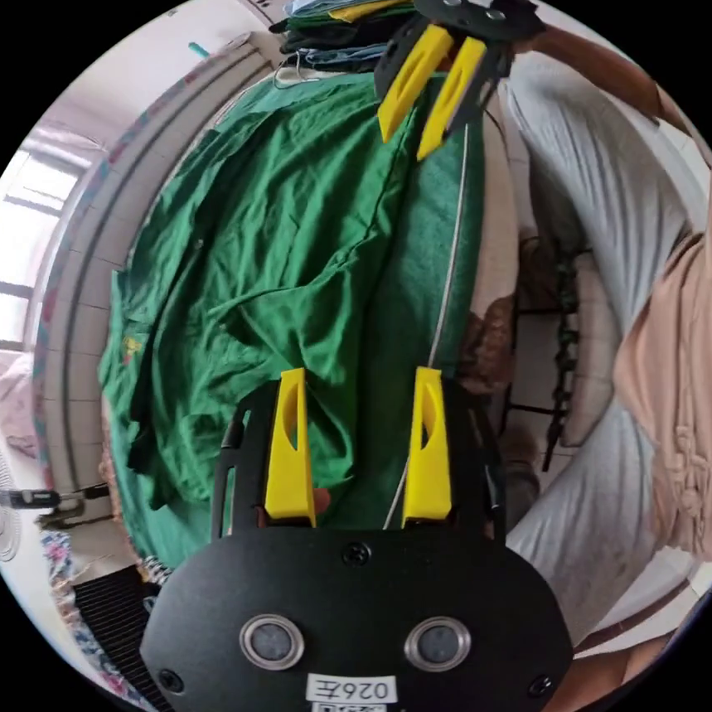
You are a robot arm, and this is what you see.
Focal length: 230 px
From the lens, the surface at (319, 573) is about 1.5 inches away.
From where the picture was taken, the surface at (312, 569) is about 1.5 inches away.
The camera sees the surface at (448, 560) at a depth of 1.5 inches.
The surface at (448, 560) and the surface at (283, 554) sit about 1.6 inches from each other.
